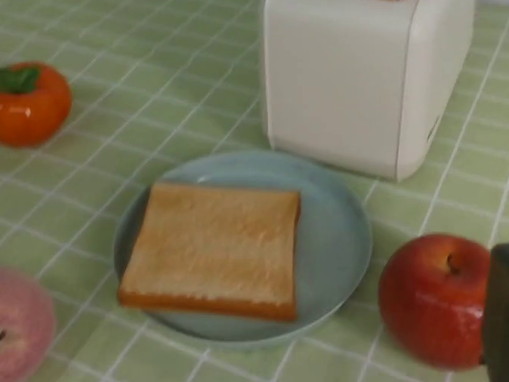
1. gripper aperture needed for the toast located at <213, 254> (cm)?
Maybe 11.0 centimetres.
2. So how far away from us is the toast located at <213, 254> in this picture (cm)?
Close to 46.4 centimetres.
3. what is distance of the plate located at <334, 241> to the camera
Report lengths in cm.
I'd estimate 50.4 centimetres.
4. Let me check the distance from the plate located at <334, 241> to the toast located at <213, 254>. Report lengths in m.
It comes to 0.095 metres.
